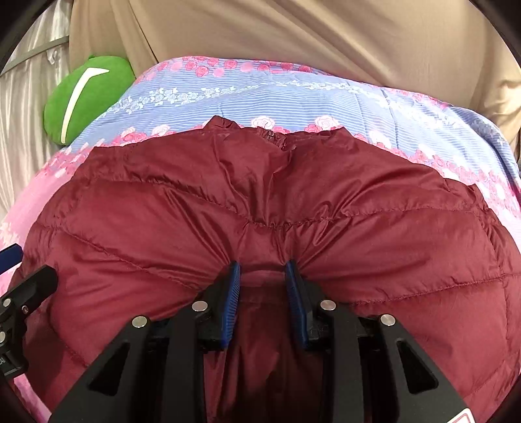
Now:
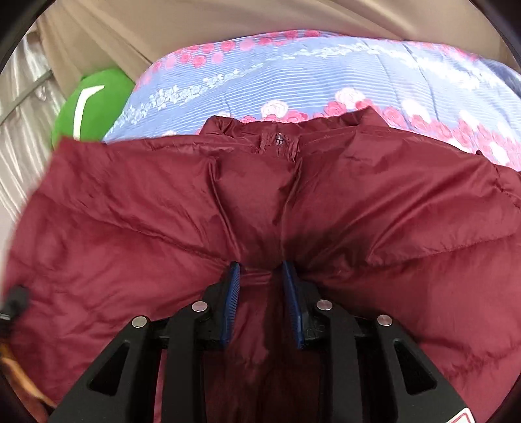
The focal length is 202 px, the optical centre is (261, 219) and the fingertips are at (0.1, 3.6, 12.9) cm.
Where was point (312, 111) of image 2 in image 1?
[294, 129]
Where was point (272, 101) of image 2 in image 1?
[261, 116]
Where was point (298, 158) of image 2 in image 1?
[286, 146]
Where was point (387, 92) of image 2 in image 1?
[358, 123]
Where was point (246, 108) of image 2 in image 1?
[238, 118]
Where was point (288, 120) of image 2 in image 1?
[275, 131]
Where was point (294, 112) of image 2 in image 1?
[279, 127]
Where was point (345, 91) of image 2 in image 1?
[324, 117]
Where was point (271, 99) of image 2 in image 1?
[261, 115]
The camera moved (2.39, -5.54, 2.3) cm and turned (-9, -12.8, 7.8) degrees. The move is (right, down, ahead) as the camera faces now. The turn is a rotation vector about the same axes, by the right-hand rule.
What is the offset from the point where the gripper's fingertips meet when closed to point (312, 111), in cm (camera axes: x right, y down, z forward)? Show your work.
Same point in image 1: (294, 129)
Lens distortion: too large to triangulate
Depth ~ 22.8 cm
Right of the camera ~ 6.5 cm
Down from the camera ~ -13.9 cm
Offset = (right, down, depth) - fingertips = (6.5, -13.9, 22.8) - (0.1, 3.6, 12.9) = (6.4, -17.5, 9.9) cm
Between the fingers? no
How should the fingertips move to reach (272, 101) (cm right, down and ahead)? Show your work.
Same point in image 1: (261, 116)
Lens distortion: too large to triangulate
Depth ~ 25.5 cm
Right of the camera ~ 1.5 cm
Down from the camera ~ -17.0 cm
Offset = (right, down, depth) - fingertips = (1.5, -17.0, 25.5) - (0.1, 3.6, 12.9) = (1.4, -20.6, 12.6) cm
Between the fingers? no
